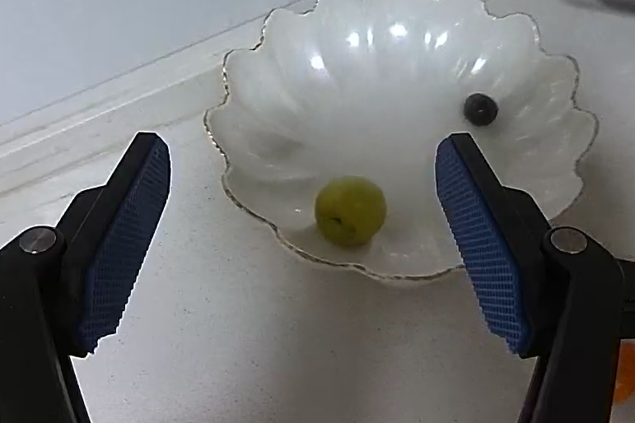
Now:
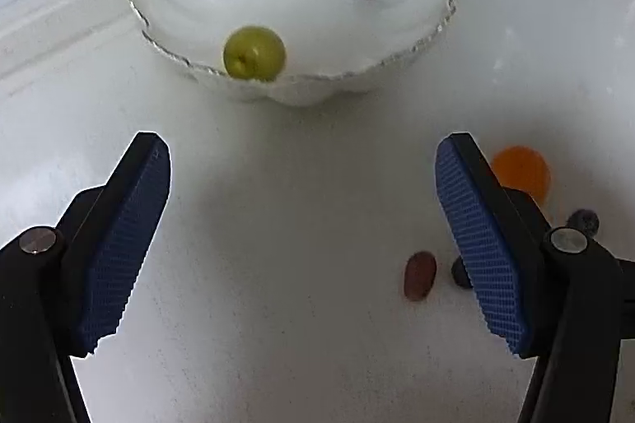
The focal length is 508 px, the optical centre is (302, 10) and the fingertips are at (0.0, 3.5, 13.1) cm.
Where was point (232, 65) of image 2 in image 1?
[326, 225]
